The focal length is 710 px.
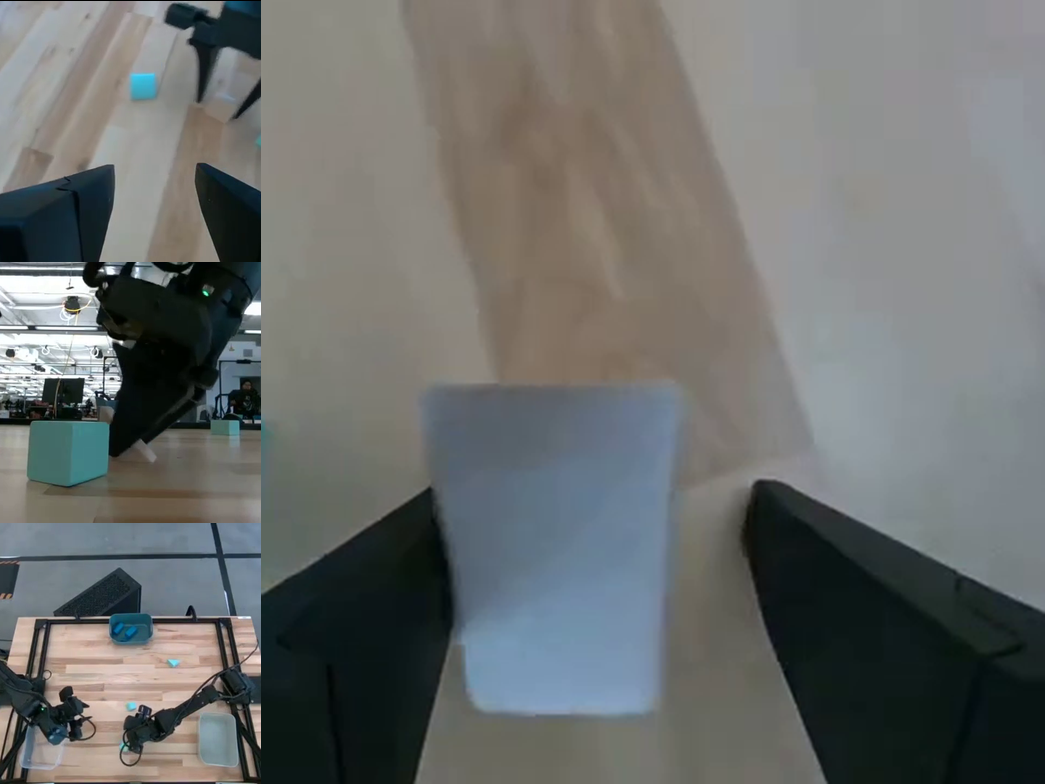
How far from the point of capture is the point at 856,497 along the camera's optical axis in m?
0.115

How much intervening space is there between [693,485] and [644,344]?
2.4cm

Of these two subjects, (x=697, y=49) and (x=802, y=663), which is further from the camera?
(x=697, y=49)

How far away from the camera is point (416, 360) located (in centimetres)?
11.4

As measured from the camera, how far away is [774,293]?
4.72 inches

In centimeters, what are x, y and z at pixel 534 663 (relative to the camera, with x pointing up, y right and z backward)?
(-3.8, -1.7, -9.7)

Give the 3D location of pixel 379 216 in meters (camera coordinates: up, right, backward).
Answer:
(0.031, -0.048, -0.118)

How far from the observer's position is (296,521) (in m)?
0.108

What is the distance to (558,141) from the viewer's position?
12.2cm

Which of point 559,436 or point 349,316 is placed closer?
point 559,436

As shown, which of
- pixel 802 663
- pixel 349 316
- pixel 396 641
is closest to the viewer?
pixel 396 641

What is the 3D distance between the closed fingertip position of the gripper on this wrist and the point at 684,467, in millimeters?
13

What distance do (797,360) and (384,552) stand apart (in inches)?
2.83

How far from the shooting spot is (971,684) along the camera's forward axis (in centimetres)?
6.4

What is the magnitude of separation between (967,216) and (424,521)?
0.100 m

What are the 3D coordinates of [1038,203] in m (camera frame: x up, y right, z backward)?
(0.031, 0.063, -0.126)

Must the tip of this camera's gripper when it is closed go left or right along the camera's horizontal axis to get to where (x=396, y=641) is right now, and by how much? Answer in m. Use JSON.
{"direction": "left", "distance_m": 0.021}

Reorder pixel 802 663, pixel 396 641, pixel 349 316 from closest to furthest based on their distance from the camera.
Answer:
pixel 396 641 → pixel 802 663 → pixel 349 316

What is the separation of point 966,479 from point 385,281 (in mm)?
99

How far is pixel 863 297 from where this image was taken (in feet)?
0.397

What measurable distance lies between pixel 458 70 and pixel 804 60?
6.1cm

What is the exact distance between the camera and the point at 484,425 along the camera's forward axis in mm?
80

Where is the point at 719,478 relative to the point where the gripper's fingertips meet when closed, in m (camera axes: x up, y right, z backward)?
(0.005, 0.016, -0.005)

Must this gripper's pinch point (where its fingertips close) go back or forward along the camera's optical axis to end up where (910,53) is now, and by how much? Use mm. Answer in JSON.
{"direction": "forward", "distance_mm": 20}

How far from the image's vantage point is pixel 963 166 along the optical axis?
12.6 centimetres

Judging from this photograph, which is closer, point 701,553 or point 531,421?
point 531,421
